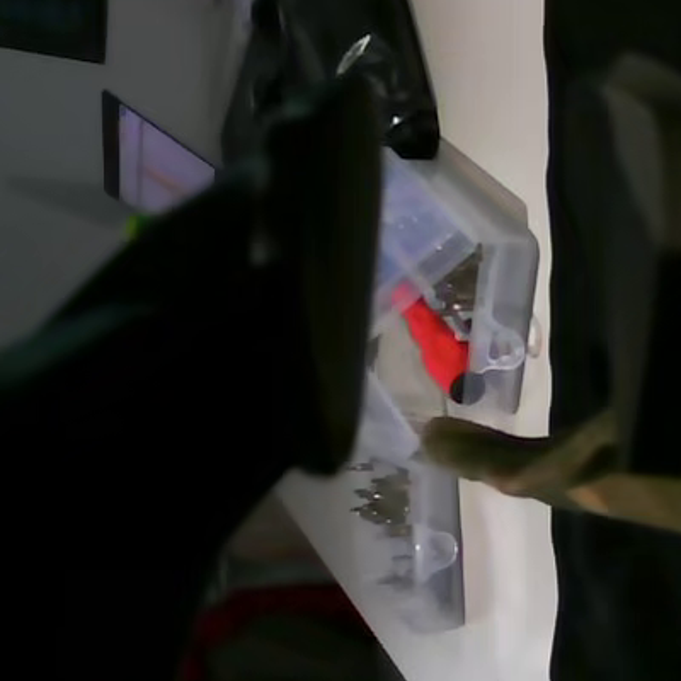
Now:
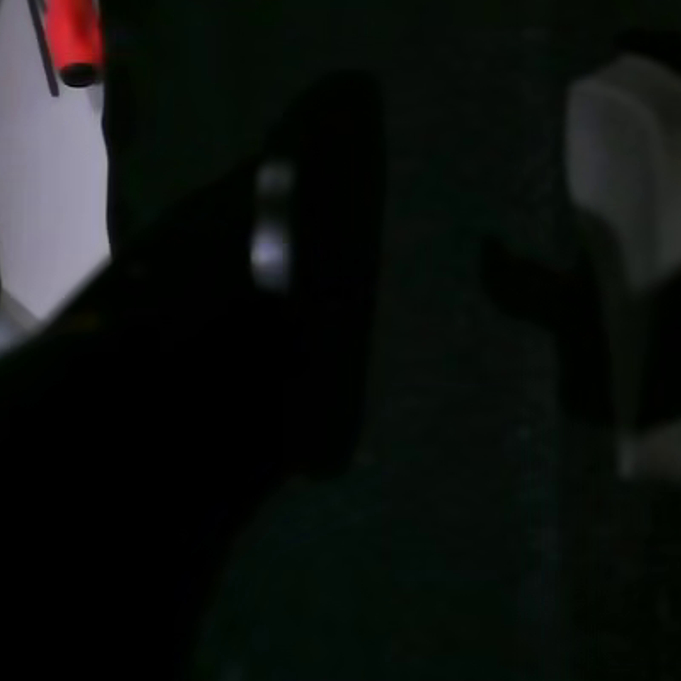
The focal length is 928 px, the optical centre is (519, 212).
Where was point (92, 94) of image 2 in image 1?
out of view
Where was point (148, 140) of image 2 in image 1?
out of view
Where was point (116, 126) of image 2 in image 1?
out of view
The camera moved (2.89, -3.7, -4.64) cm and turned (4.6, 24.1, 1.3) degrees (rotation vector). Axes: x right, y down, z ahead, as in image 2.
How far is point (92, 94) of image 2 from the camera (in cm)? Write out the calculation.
Same point in image 1: out of view, so can't triangulate
Estimated depth ≈ 39.0 cm
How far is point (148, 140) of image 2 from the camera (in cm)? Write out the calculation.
Same point in image 1: out of view, so can't triangulate
Estimated depth ≈ 34.2 cm
